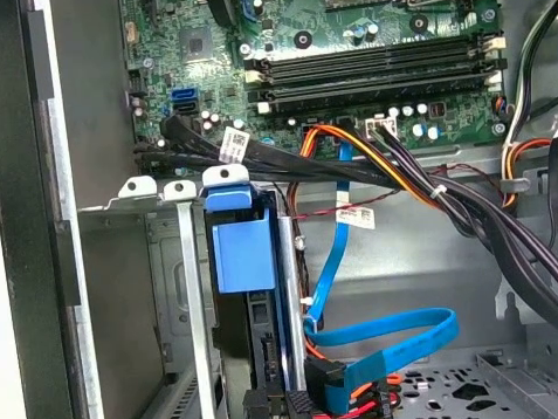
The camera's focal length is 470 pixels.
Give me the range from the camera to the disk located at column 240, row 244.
About 17.5 centimetres
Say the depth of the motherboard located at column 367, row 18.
About 31.4 centimetres
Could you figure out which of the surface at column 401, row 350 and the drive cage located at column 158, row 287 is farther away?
The drive cage located at column 158, row 287
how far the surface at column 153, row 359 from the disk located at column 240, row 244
About 16.9 centimetres
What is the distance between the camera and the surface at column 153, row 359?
About 30.2 centimetres
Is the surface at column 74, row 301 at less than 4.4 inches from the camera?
No
